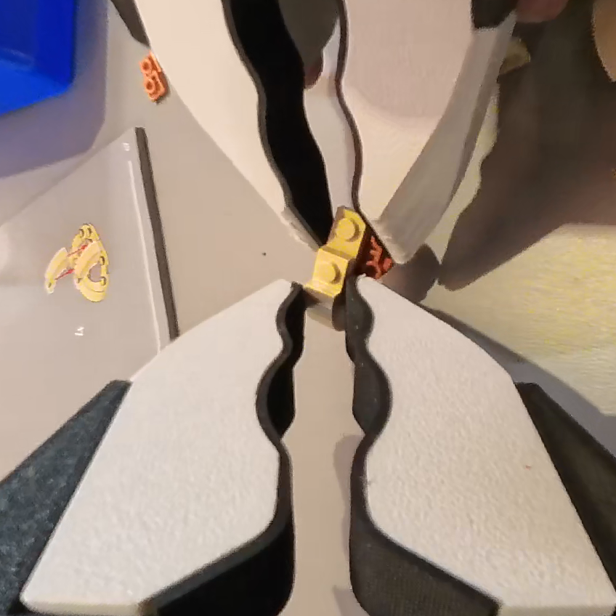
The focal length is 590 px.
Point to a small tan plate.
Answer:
(335,260)

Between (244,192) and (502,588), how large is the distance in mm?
154

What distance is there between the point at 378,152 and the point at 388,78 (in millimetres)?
13

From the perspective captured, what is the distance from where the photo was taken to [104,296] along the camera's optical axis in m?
0.230

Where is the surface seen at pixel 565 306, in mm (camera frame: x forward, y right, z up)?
(132, 59, 0)

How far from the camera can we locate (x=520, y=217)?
0.139 meters

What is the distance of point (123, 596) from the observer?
0.063m

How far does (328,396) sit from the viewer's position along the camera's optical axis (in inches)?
6.63

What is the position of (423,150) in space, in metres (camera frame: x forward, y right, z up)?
(0.104, 0.021, 0.028)

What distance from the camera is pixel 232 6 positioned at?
4.15 inches

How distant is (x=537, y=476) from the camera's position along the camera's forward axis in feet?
0.249

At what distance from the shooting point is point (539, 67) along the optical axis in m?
0.139

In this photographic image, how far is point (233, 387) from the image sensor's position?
0.093m
